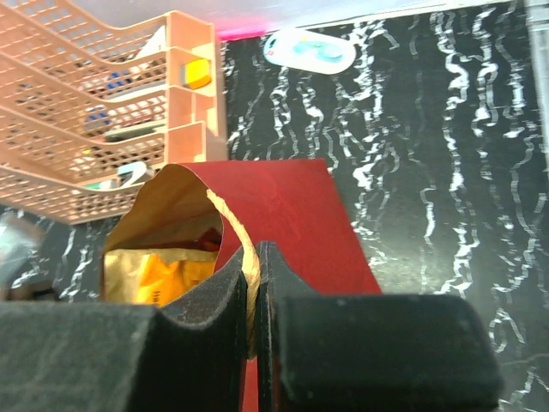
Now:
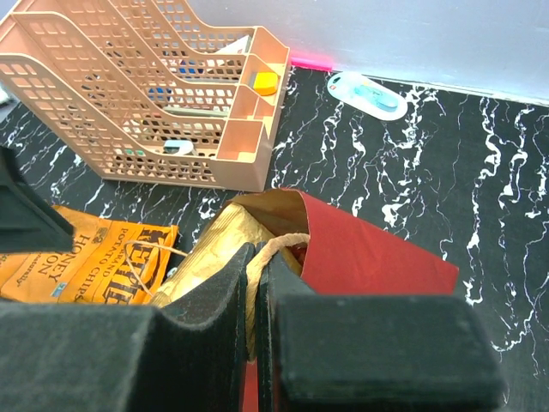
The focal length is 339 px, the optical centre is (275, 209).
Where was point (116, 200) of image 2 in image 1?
[91, 243]
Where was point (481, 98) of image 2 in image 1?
[431, 14]
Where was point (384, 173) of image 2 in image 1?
[347, 134]
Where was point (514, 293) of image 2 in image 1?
[509, 226]
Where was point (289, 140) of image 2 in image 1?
[241, 127]
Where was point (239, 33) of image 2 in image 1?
[154, 25]
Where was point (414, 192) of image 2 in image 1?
[384, 146]
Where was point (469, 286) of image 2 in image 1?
[461, 231]
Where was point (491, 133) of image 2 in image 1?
[451, 53]
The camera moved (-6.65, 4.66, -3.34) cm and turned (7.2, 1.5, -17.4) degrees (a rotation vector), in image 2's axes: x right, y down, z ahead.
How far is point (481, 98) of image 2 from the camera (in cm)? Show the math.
Same point in image 1: (431, 14)
Lens distortion: small
Without the rotation = (431, 14) rotated by (-7.2, -1.5, 17.4) degrees = (454, 118)
Parallax in x = 454 - 481 = -27 px
Pixels from centre = 454 - 275 = 179 px
Depth = (focal length × move right - pixels from centre × move ahead) / parallax = (339 × (-6.65) - 179 × (-3.34)) / (-27) = (-2254.35 - (-597.86)) / (-27) = -1656.49 / (-27) = 61.4 cm
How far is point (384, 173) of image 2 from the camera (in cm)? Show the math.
Same point in image 1: (347, 134)
Lens distortion: small
Without the rotation = (347, 134) rotated by (-7.2, -1.5, 17.4) degrees = (349, 200)
Parallax in x = 349 - 384 = -35 px
Pixels from centre = 349 - 275 = 74 px
Depth = (focal length × move right - pixels from centre × move ahead) / parallax = (339 × (-6.65) - 74 × (-3.34)) / (-35) = (-2254.35 - (-247.16)) / (-35) = -2007.19 / (-35) = 57.3 cm
